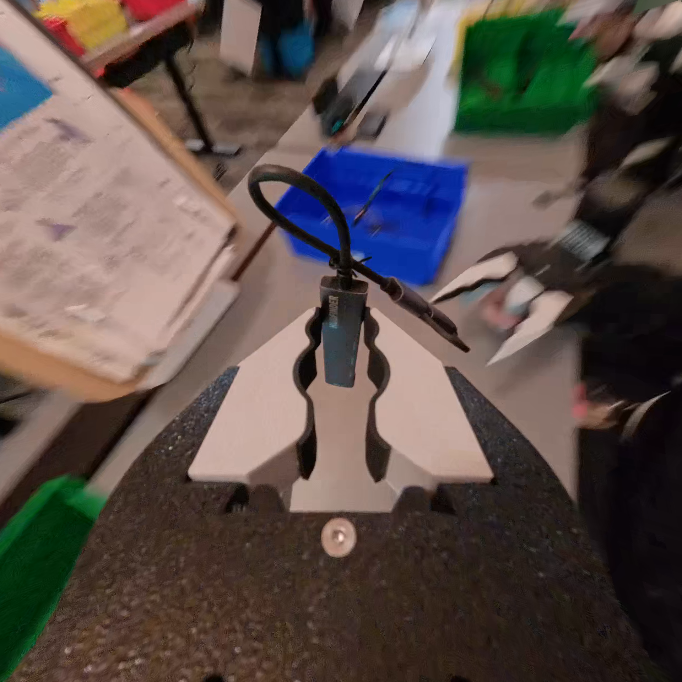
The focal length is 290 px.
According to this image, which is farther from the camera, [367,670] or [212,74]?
[212,74]

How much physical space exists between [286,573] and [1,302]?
399 millimetres

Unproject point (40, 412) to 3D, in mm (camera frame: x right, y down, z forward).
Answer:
(-478, 114, 455)

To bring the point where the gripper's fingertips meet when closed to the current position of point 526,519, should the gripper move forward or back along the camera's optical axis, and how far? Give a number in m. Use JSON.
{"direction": "back", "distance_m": 0.096}

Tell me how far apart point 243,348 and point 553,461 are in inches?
18.28

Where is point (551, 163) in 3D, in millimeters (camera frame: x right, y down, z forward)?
(466, -394, 635)

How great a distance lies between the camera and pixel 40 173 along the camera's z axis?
0.298 metres

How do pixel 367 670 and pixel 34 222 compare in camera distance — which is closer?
pixel 367 670

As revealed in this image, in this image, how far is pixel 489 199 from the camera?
59.9 centimetres

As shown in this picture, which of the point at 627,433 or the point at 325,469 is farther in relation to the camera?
the point at 627,433

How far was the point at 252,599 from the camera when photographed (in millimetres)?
43

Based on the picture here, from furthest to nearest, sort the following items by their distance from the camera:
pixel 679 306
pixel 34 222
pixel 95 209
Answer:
pixel 679 306
pixel 95 209
pixel 34 222

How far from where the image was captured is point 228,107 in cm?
263.8

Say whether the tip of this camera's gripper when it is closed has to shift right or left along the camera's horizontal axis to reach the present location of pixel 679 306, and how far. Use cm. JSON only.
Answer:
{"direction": "right", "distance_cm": 42.2}

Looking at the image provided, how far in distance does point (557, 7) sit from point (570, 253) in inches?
31.14

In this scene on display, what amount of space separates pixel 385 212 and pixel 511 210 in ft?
0.819

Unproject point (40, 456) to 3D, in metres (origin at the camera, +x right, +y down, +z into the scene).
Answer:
(-0.440, 0.169, 0.419)

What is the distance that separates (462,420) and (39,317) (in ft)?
1.341

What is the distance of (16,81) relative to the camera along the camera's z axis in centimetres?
28.7

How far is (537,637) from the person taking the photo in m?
0.040

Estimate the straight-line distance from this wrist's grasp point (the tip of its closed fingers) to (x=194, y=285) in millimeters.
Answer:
337

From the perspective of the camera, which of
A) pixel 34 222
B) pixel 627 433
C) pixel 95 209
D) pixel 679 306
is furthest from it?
pixel 627 433

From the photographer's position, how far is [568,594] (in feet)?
0.152

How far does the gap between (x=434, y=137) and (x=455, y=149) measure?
0.073m

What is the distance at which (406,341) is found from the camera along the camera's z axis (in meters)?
0.109

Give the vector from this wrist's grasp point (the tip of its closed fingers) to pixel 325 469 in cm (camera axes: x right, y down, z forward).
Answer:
(-2.0, 18.3, 22.1)

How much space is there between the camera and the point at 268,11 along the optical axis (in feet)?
7.937
